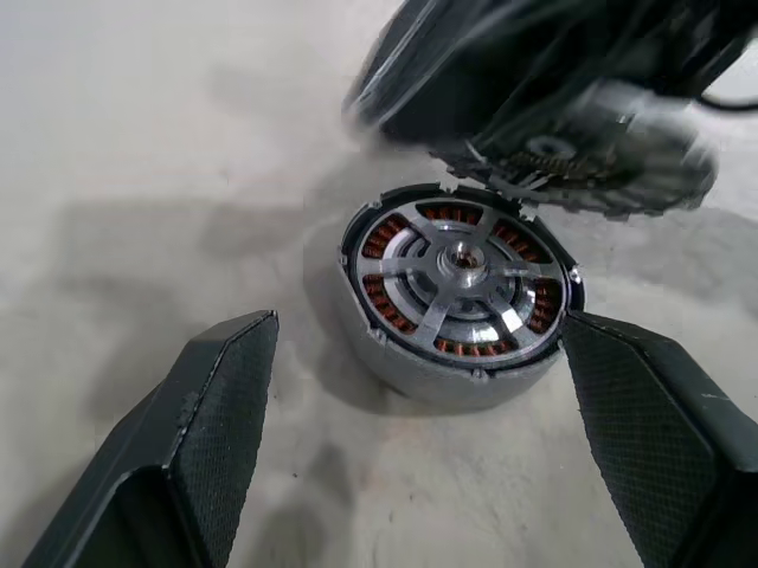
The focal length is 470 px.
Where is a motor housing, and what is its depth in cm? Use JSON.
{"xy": [456, 291], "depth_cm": 16.3}
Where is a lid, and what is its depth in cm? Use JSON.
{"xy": [591, 166], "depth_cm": 13.4}
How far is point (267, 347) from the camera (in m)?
0.099
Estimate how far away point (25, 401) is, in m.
0.151
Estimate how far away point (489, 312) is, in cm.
16.2
